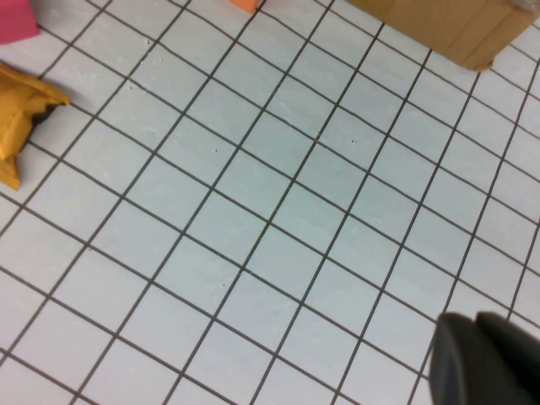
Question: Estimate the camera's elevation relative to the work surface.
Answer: ~34.0 centimetres

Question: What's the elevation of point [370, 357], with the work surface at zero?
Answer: ~0.0 centimetres

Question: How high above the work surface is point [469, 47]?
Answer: ~2.5 centimetres

